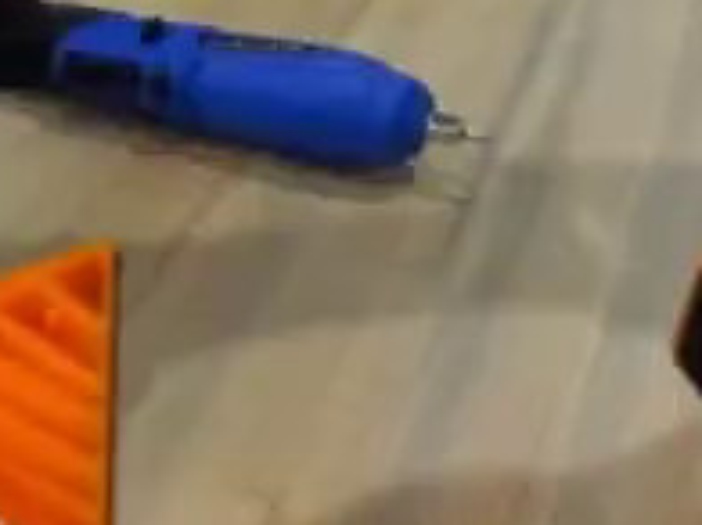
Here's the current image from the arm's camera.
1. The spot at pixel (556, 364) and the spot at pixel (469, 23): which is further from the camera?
The spot at pixel (469, 23)
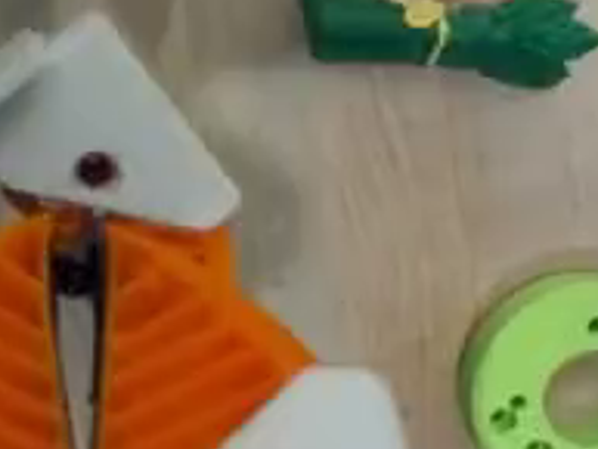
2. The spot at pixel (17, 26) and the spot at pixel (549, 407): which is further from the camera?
The spot at pixel (549, 407)
